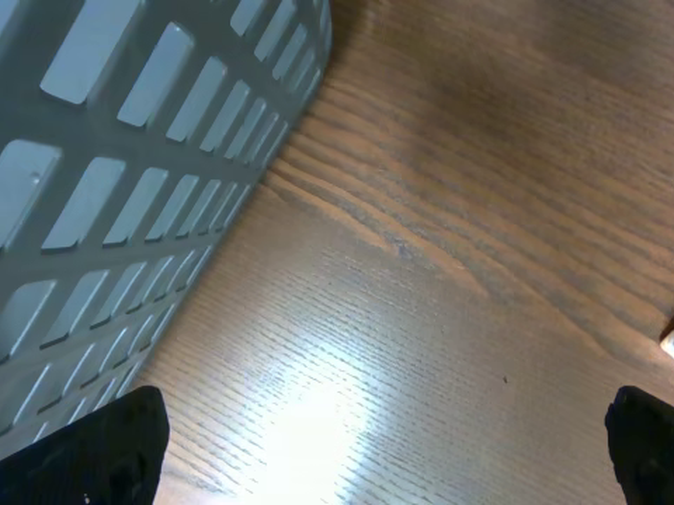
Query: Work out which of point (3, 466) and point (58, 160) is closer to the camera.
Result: Point (3, 466), it seems.
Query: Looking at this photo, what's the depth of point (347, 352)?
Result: Point (347, 352) sits about 279 mm away.
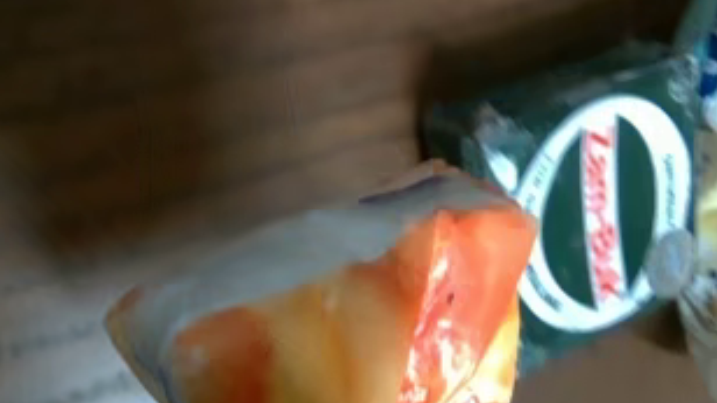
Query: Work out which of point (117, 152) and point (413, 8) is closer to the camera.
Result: Point (117, 152), it seems.
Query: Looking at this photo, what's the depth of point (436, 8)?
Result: Point (436, 8) sits about 177 mm away.
